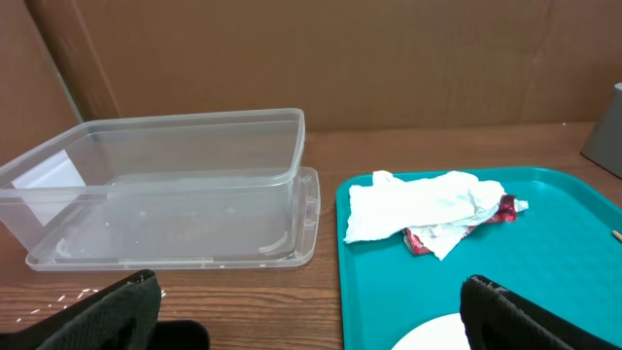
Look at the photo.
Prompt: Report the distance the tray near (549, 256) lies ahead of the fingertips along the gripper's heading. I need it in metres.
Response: That'd be 0.168 metres.

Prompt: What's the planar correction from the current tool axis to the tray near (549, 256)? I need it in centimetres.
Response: You'd move 23.0 centimetres to the right and 13.1 centimetres down.

